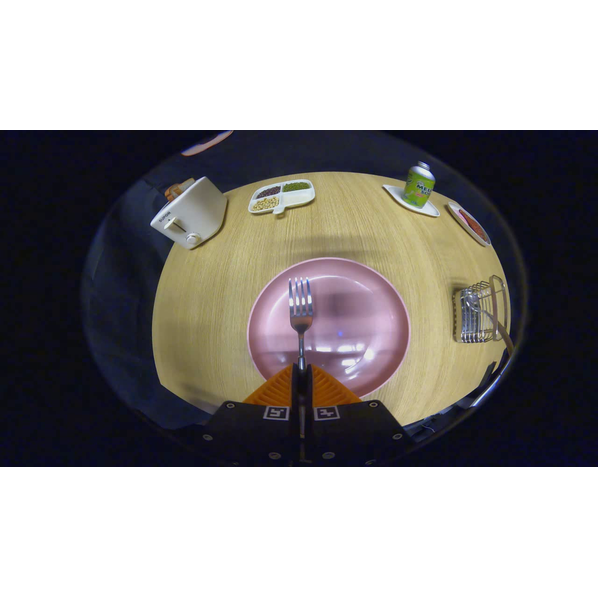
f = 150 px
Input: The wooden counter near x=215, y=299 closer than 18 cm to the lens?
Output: No
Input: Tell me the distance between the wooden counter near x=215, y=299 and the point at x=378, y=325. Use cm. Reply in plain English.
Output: 27.2 cm or so.
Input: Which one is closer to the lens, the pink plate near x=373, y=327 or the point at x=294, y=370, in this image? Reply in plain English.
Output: The point at x=294, y=370, by the look of it.
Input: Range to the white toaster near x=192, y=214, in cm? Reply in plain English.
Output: Around 17.9 cm.
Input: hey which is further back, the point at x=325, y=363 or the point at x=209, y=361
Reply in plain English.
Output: My answer is the point at x=209, y=361.
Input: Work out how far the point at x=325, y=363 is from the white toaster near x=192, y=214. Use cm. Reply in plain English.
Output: Estimated: 36.9 cm.
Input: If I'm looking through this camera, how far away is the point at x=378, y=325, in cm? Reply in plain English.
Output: Approximately 18.2 cm.
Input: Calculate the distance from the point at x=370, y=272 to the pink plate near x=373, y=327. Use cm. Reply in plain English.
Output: Roughly 8.1 cm.
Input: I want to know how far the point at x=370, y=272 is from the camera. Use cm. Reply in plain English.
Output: Around 17.4 cm.
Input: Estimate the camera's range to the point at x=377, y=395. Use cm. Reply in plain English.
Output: It's 16.8 cm away.
